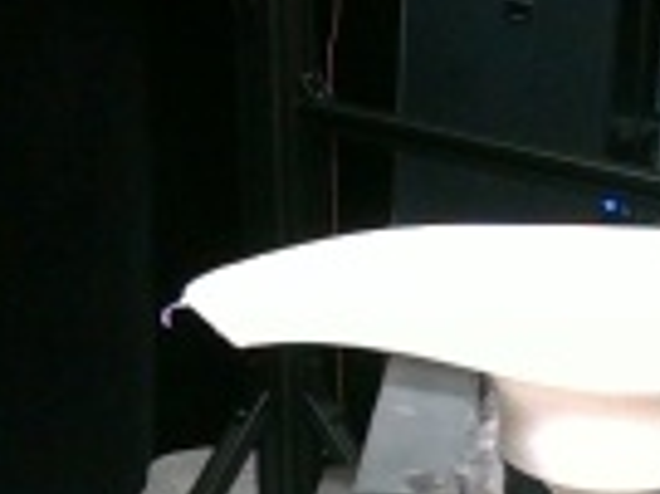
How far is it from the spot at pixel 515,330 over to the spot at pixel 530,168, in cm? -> about 117.1 centimetres
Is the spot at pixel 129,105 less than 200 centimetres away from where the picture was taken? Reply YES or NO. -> YES
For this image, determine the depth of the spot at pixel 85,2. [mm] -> about 1404 millimetres
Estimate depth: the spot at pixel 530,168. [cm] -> about 123.7 centimetres
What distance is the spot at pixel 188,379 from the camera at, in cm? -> about 173.1 centimetres
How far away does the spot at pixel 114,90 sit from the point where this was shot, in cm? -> about 146.7 centimetres
